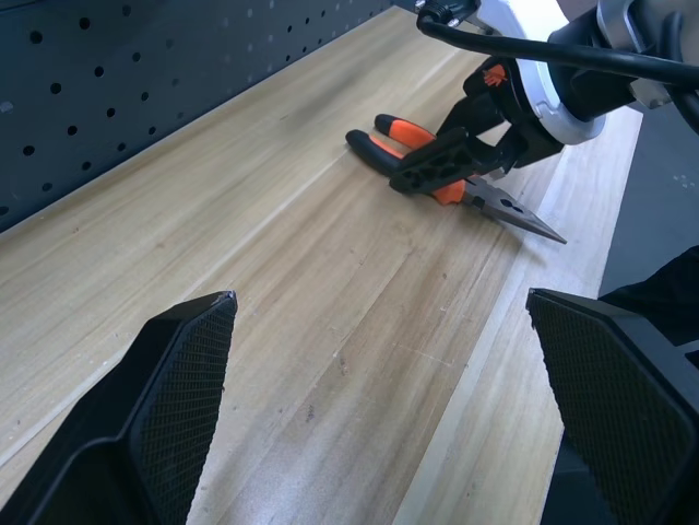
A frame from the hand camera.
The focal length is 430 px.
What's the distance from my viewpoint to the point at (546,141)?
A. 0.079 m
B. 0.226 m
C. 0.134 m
B. 0.226 m
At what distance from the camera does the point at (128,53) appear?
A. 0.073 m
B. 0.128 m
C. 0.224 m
C. 0.224 m
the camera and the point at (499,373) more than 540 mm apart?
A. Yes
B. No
B. No
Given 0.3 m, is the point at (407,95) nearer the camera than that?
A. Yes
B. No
B. No
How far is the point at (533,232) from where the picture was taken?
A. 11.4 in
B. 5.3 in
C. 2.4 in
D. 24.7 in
A. 11.4 in
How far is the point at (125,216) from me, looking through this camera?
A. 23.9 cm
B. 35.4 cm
A. 23.9 cm
